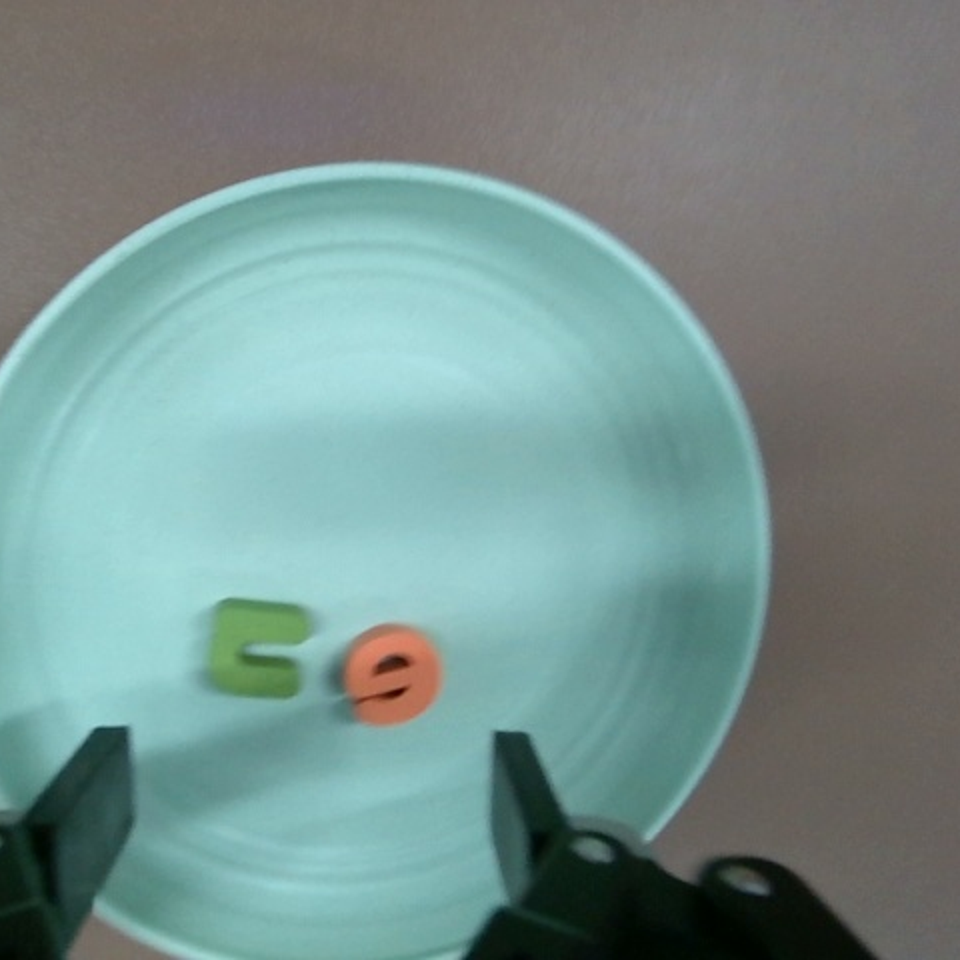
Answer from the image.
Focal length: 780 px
The alignment correction needed for the green plate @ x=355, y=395 in the tool frame is 0.8 centimeters to the right and 7.8 centimeters up.
The green plate has a depth from the camera of 19.4 centimeters.
